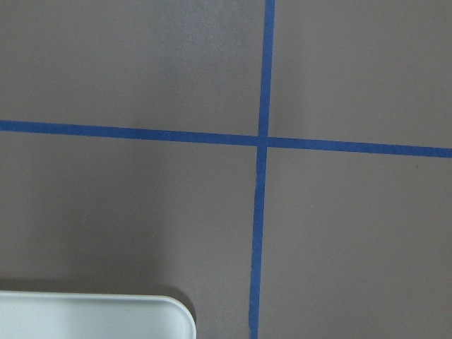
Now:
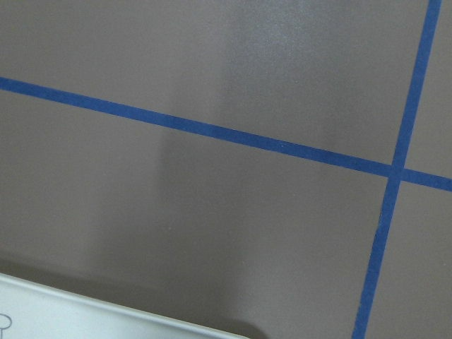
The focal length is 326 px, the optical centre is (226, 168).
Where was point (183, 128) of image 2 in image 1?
[83, 133]
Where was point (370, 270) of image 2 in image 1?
[256, 222]
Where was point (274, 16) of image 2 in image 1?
[143, 29]
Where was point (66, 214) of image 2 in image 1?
out of view
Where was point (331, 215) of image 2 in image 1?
[218, 184]
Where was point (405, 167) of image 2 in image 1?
[269, 135]
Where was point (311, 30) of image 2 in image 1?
[176, 37]
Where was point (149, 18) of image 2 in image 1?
[36, 45]
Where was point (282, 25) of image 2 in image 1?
[151, 36]
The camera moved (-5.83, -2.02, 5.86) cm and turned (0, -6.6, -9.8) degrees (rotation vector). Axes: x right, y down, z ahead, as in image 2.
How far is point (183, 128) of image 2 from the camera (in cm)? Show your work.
In image 1: (83, 133)
Lens distortion: small
Corrected for the turn = (83, 133) rotated by (0, 6.6, 9.8) degrees = (133, 115)
Parallax in x = 133 − 183 = -50 px
Pixels from centre = 133 − 226 = -93 px
Depth = (focal length × move right − pixels from centre × move ahead) ÷ parallax = (326 × (-5.83) − (-93) × 5.86) ÷ (-50) = (-1900.58 − (-544.98)) ÷ (-50) = -1355.6 ÷ (-50) = 27.1 cm
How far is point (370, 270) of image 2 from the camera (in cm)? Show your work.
In image 1: (256, 222)
Lens distortion: small
Corrected for the turn = (256, 222) rotated by (0, 6.6, 9.8) degrees = (284, 230)
Parallax in x = 284 − 370 = -86 px
Pixels from centre = 284 − 226 = 58 px
Depth = (focal length × move right − pixels from centre × move ahead) ÷ parallax = (326 × (-5.83) − 58 × 5.86) ÷ (-86) = (-1900.58 − 339.88) ÷ (-86) = -2240.46 ÷ (-86) = 26.1 cm
